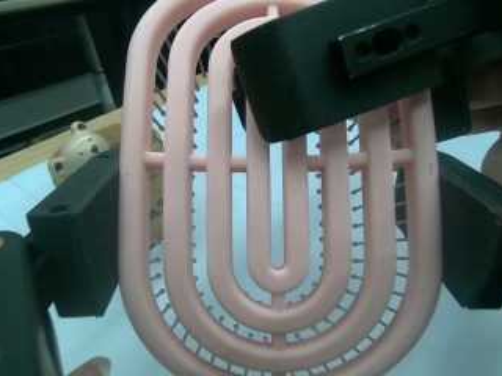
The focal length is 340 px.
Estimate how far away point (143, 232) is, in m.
0.08
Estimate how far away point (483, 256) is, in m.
0.07
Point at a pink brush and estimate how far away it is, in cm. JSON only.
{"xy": [345, 329], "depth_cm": 7.6}
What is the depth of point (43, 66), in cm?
153.6
